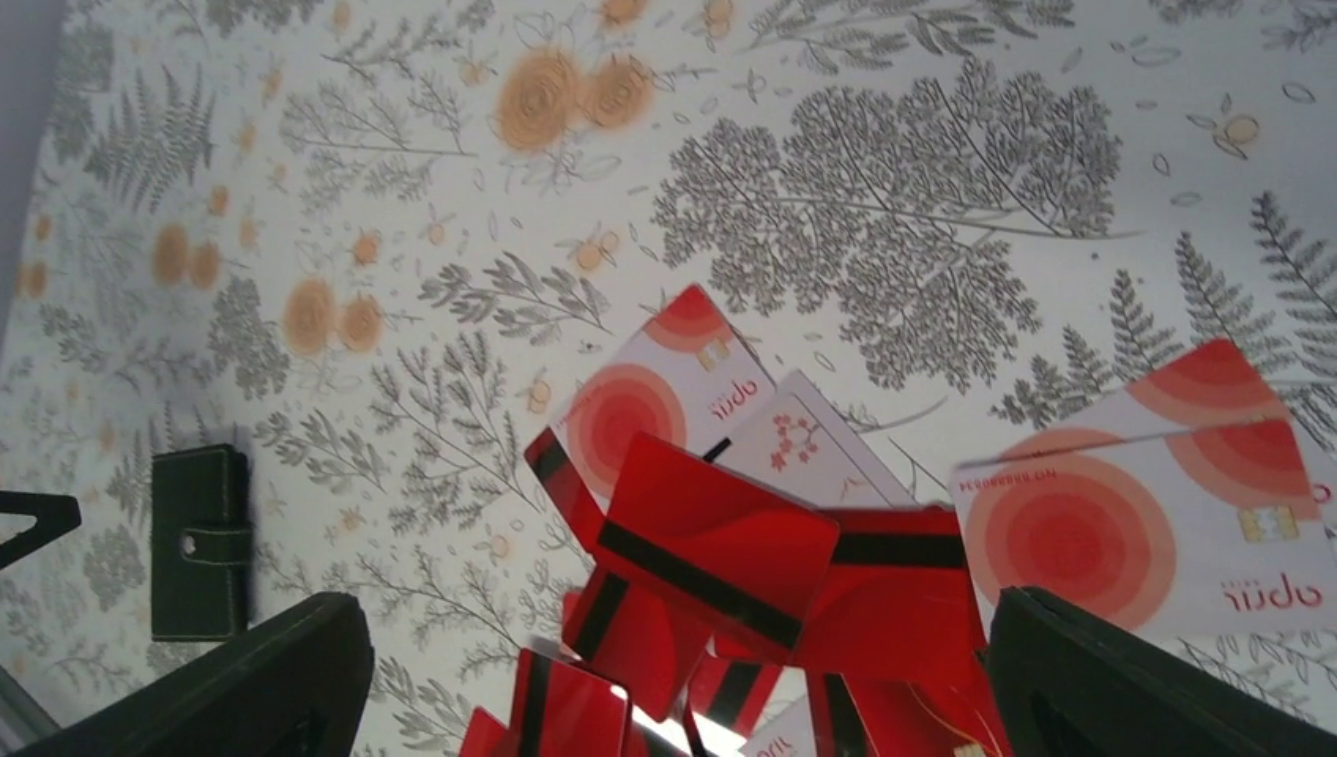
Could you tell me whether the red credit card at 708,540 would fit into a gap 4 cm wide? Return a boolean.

false

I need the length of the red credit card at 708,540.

The estimate for the length of the red credit card at 708,540 is 8.4 cm.

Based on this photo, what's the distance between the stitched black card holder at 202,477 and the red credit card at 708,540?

Measured point to point, the stitched black card holder at 202,477 and the red credit card at 708,540 are 29.7 cm apart.

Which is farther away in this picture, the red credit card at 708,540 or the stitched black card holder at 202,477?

Between the red credit card at 708,540 and the stitched black card holder at 202,477, the more distant from the lens is the stitched black card holder.

